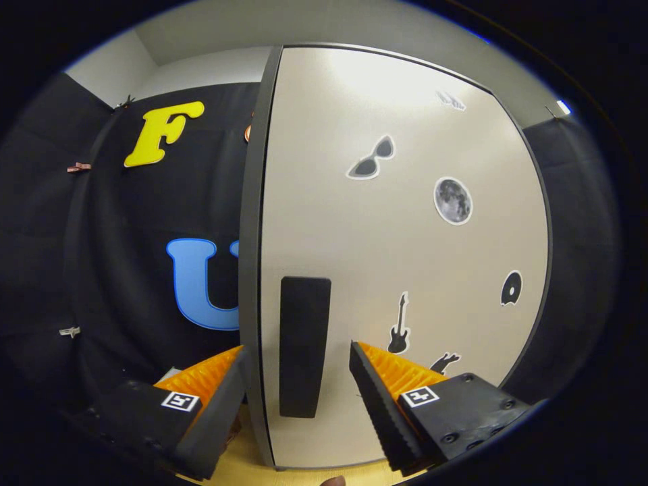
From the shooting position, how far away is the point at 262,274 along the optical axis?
0.132m

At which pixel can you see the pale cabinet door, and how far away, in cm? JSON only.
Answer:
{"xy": [402, 256], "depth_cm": 14.1}

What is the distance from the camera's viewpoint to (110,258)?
404mm

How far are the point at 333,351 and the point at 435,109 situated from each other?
251 millimetres

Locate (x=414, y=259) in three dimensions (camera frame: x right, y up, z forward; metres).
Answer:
(0.062, -0.012, 0.142)

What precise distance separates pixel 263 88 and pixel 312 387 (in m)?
0.277

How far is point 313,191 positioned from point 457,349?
18.7 cm

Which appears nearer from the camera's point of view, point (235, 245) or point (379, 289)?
point (379, 289)

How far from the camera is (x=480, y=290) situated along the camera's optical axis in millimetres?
147

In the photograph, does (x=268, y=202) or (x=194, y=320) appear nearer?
(x=268, y=202)

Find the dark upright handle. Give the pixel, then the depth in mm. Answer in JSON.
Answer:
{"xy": [304, 345], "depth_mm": 128}

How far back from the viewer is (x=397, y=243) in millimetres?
141

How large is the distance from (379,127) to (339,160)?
0.167ft

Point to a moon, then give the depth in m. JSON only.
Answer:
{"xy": [453, 200], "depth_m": 0.148}

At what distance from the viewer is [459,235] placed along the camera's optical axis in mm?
147

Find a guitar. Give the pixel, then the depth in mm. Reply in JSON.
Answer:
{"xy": [399, 326], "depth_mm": 139}

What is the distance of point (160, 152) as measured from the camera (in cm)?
46.4

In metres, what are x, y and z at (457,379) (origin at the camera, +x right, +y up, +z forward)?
(0.061, -0.066, 0.065)

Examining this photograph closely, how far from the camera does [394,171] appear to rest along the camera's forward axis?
144 millimetres

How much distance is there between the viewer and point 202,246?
0.485 metres
